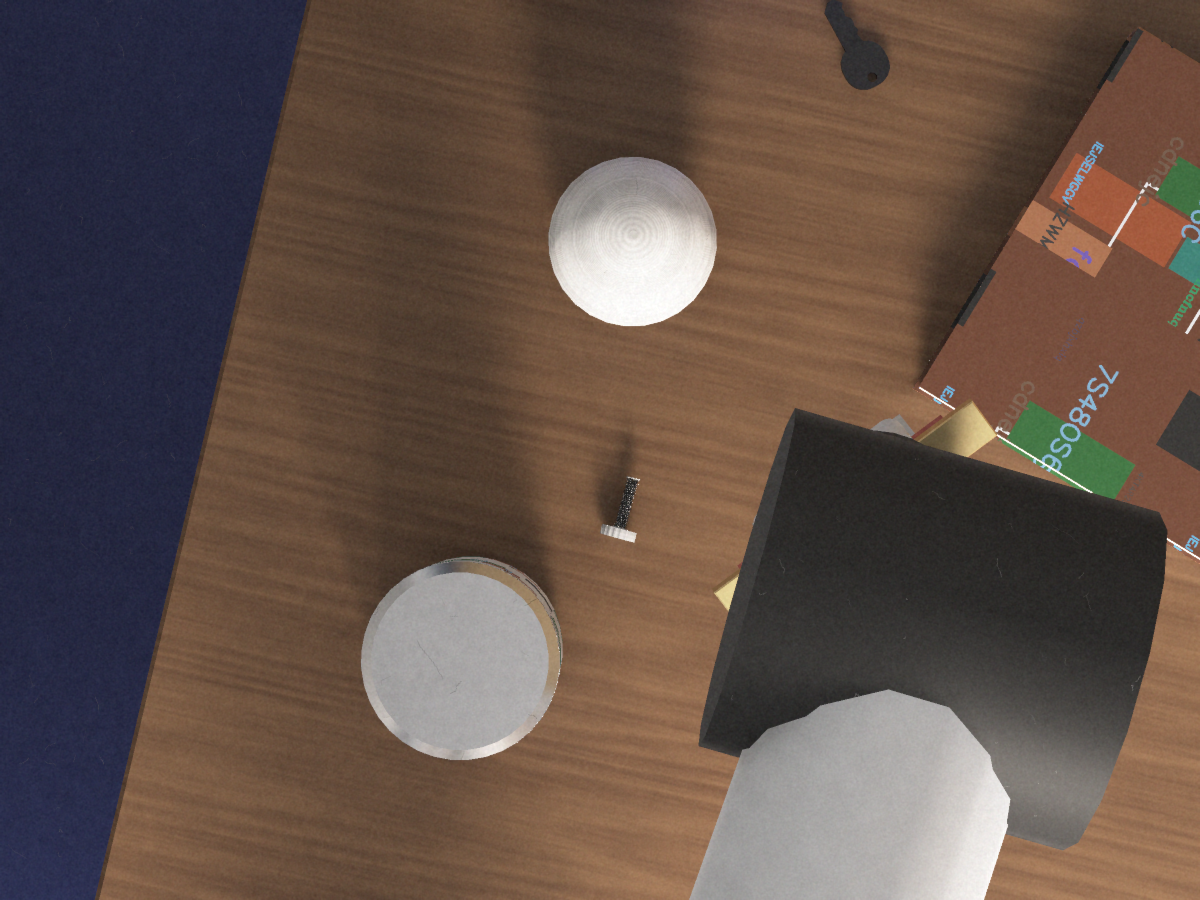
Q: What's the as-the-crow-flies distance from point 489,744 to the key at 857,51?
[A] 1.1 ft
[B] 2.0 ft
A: [A] 1.1 ft
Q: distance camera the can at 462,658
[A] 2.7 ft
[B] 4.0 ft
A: [B] 4.0 ft
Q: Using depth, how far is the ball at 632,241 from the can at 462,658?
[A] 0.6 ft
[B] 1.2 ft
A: [A] 0.6 ft
